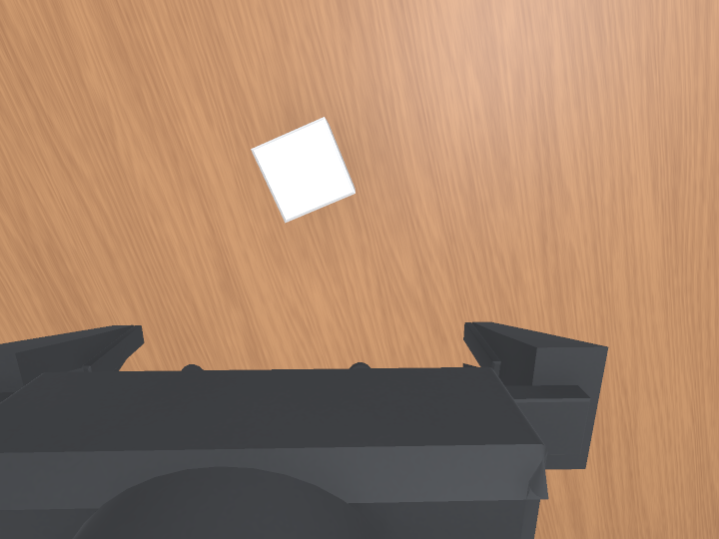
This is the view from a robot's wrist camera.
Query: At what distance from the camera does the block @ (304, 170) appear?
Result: Approx. 150 millimeters
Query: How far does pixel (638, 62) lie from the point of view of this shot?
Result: Approx. 170 millimeters
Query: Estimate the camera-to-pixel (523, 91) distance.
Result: Approx. 172 millimeters
